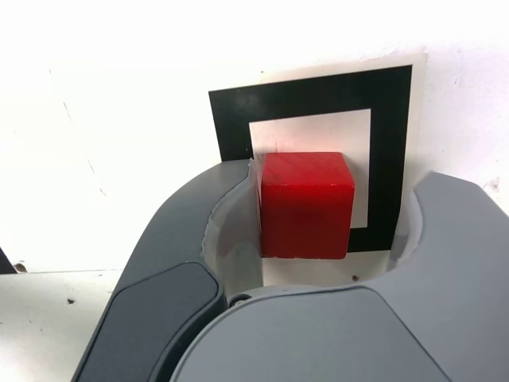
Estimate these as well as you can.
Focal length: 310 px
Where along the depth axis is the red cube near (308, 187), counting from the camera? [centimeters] 12.8
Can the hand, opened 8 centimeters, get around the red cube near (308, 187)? yes
